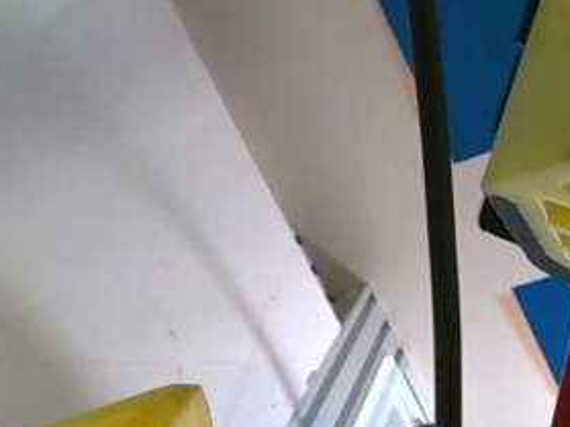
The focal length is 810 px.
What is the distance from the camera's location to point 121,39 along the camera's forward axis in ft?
1.824

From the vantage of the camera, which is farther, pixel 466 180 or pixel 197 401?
pixel 466 180

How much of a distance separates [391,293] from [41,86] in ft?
1.282

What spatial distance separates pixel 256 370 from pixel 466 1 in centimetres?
32.3

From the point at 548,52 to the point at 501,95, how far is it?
0.563 m

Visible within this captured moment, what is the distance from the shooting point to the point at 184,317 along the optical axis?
525mm

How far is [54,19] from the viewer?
19.91 inches

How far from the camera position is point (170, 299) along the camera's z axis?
20.45 inches

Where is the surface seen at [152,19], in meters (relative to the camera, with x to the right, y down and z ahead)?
(-0.097, -0.142, 0.592)

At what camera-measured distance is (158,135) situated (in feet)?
1.828

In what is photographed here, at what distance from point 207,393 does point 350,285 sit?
0.863 feet

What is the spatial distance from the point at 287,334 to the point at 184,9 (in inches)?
11.66

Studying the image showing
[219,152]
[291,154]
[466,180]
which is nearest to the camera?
[219,152]

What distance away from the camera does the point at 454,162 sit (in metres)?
0.672

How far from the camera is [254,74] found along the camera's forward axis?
0.708m

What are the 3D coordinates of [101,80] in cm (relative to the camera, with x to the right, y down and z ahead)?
(-11.7, -8.6, 52.5)

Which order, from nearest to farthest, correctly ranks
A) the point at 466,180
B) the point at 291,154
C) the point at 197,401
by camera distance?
the point at 197,401 < the point at 466,180 < the point at 291,154

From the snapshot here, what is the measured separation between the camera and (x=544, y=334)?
71.2 centimetres

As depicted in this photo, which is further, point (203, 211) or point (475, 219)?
point (475, 219)

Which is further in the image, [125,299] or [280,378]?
[280,378]

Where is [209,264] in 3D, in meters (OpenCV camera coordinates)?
(-0.050, 0.034, 0.564)

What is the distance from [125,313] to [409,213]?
30.8cm

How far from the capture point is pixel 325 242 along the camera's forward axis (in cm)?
75.3
